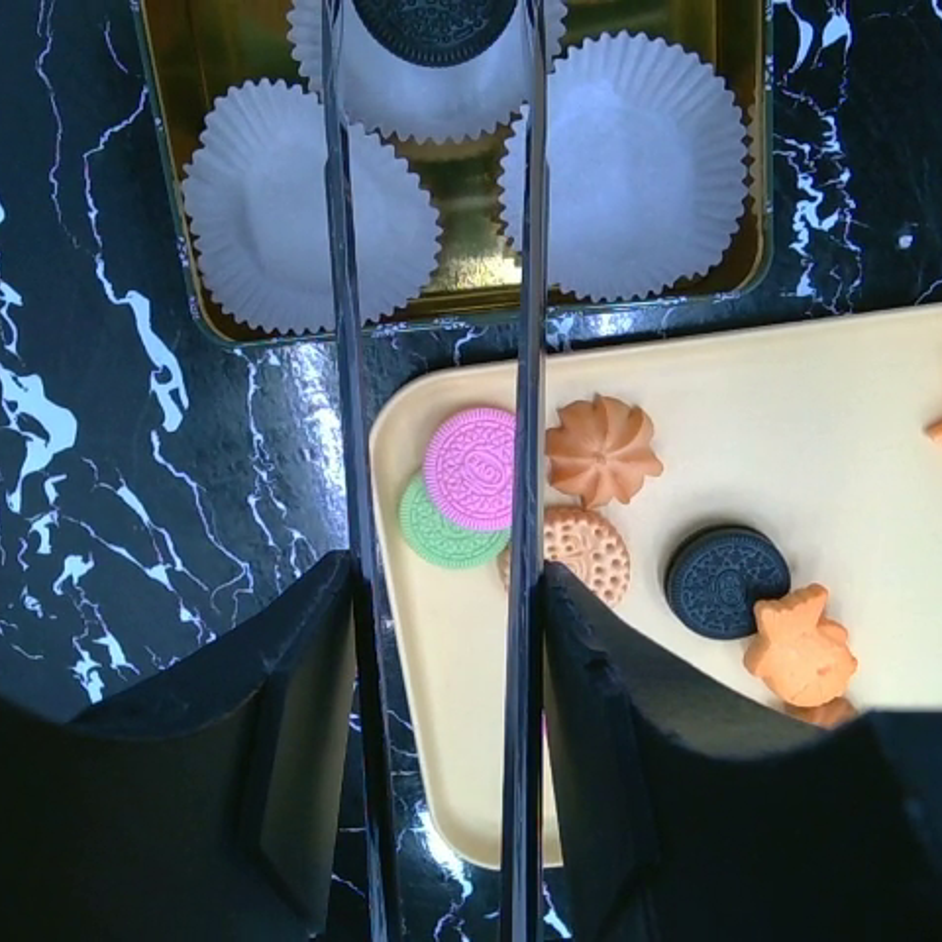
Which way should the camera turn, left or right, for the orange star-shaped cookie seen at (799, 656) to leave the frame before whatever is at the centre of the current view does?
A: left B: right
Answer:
A
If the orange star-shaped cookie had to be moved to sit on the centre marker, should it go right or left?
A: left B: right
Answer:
A
